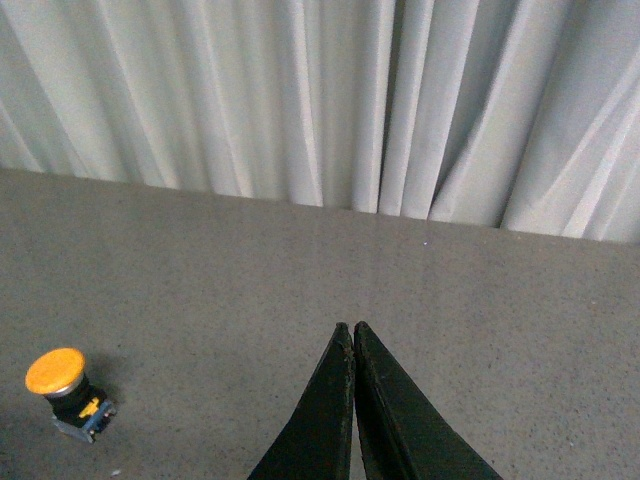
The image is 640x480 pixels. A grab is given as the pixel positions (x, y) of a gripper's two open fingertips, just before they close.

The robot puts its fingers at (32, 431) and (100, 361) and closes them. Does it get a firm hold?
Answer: Yes

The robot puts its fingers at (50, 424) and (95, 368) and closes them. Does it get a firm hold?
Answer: Yes

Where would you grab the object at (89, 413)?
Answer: [[26, 420], [109, 371]]

